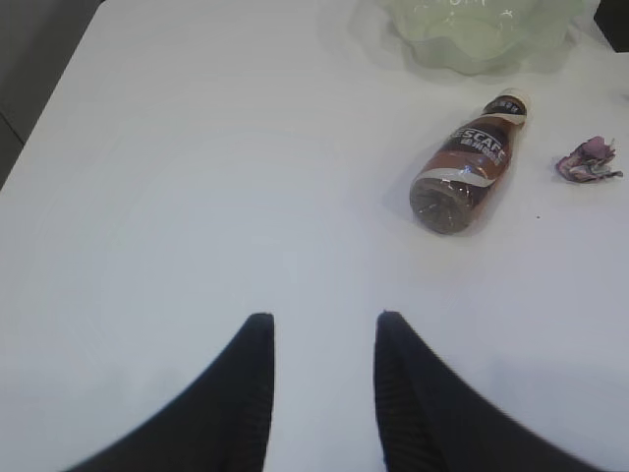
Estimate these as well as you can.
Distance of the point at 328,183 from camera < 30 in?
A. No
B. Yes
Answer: B. Yes
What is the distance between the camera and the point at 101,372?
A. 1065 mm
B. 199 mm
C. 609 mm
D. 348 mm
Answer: D. 348 mm
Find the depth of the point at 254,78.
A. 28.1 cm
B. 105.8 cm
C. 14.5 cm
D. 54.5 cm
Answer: D. 54.5 cm
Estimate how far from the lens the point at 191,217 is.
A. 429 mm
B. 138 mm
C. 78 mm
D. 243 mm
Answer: A. 429 mm
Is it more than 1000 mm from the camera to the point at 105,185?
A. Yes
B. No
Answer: B. No
